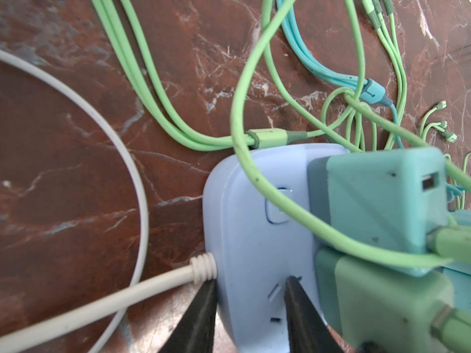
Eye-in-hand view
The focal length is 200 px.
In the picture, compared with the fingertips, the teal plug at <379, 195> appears higher.
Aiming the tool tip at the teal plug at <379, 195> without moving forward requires 5 cm to the right and 5 cm up.
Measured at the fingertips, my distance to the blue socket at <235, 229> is 3 cm.
